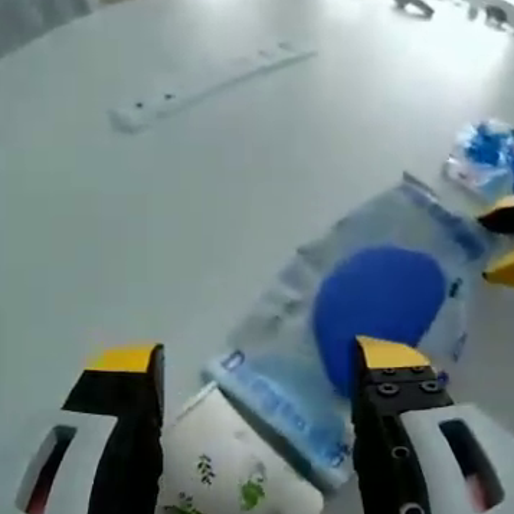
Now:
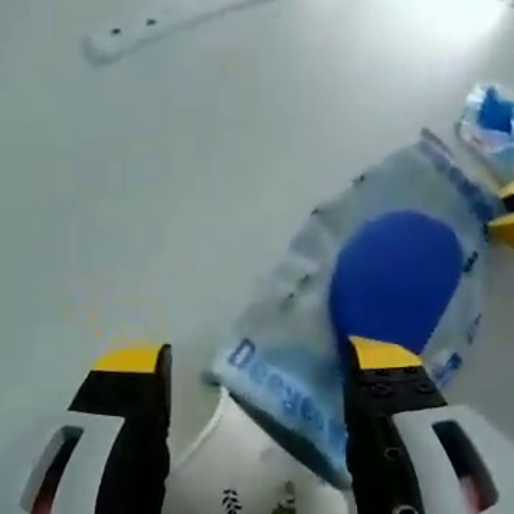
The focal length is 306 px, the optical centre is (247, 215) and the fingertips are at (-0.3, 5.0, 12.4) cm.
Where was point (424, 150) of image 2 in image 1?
[404, 192]
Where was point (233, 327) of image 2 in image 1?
[225, 340]
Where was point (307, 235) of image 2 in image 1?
[292, 269]
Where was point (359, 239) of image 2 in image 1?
[340, 271]
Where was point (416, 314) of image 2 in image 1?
[399, 333]
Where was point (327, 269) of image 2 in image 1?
[311, 297]
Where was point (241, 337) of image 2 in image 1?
[233, 348]
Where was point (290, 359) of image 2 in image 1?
[275, 369]
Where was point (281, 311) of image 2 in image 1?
[268, 330]
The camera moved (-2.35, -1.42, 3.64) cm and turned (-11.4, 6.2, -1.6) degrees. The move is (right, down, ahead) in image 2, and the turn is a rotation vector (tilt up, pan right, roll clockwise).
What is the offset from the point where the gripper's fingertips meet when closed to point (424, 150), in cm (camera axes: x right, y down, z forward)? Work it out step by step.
Match in image 1: (404, 192)
Lens distortion: too large to triangulate
Estimated depth ≈ 18.6 cm
Right of the camera ≈ 12.4 cm
Down from the camera ≈ -4.5 cm
From the fingertips = (right, down, depth) - fingertips = (12.4, -4.5, 18.6) - (-0.3, 5.0, 12.4) = (12.7, -9.5, 6.2) cm
Between the fingers? no
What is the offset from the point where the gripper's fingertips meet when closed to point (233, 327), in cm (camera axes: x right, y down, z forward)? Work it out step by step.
Match in image 1: (225, 340)
Lens distortion: small
Without the rotation = (225, 340) rotated by (11.4, -6.2, 1.6) degrees = (191, 274)
Disparity in y = 274 - 327 = -53 px
Pixels from centre = 274 - 215 = 59 px
Depth = (focal length * move down - pixels from centre * move ahead) / disparity = (306 * (-1.42) - 59 * 3.64) / (-53) = (-434.52 - 214.76) / (-53) = -649.28 / (-53) = 12.3 cm
Right of the camera ≈ -0.6 cm
Down from the camera ≈ 4.7 cm
From the fingertips = (right, down, depth) - fingertips = (-0.6, 4.7, 12.3) - (-0.3, 5.0, 12.4) = (-0.3, -0.3, -0.1) cm
Between the fingers? yes
